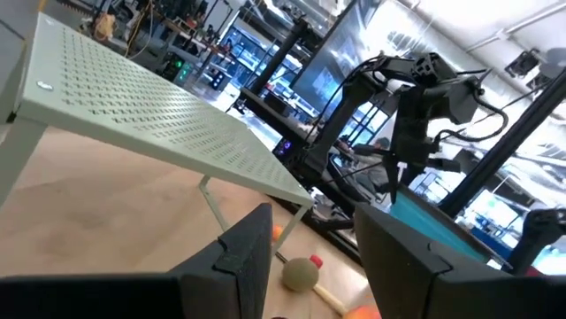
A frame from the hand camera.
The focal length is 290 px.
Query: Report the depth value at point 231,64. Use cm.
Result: 492.0
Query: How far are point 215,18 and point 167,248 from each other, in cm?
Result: 495.7
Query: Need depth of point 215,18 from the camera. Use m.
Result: 4.575
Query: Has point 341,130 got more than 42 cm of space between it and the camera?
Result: Yes.
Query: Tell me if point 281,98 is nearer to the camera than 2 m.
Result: Yes.
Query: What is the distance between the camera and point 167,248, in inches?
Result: 14.2
